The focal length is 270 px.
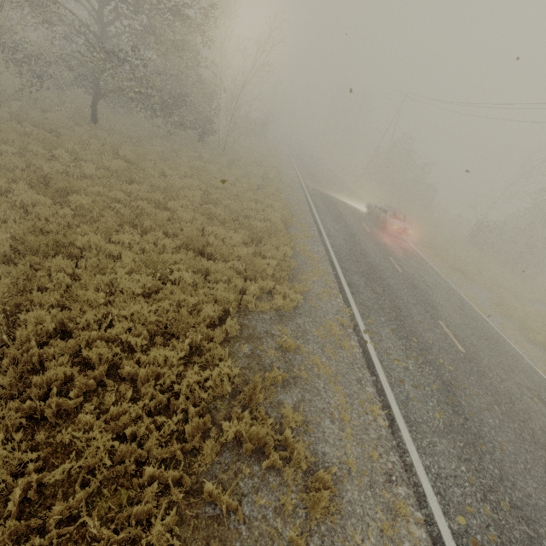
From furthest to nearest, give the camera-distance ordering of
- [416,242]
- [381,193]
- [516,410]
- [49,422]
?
1. [381,193]
2. [416,242]
3. [516,410]
4. [49,422]

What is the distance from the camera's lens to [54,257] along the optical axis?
21.7 ft

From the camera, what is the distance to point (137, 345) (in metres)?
5.33

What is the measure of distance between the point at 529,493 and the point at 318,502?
460 centimetres

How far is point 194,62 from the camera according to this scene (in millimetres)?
19750

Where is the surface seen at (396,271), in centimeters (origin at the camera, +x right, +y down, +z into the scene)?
(583, -6, 1291)

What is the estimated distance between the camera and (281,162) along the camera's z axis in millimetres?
29609

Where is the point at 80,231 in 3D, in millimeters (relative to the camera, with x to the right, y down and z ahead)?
(-5302, -1140, 7523)

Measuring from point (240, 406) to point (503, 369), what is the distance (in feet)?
29.2

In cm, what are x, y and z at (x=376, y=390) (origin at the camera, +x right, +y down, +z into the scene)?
(246, 278, 647)

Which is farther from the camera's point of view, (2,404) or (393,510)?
(393,510)

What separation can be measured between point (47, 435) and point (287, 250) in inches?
317

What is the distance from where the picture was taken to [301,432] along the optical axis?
4887 millimetres

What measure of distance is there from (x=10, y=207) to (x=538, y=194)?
1328 inches

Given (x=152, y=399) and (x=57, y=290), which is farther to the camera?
(x=57, y=290)

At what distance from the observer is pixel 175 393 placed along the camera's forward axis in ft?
16.5

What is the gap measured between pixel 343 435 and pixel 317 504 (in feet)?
4.71

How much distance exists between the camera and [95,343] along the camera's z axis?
4.98 meters

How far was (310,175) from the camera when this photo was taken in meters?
28.1

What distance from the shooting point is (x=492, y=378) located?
815cm

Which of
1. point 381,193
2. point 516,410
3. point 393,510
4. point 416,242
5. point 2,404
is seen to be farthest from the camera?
point 381,193

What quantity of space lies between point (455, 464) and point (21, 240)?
10328mm

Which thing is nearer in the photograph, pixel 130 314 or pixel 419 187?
pixel 130 314
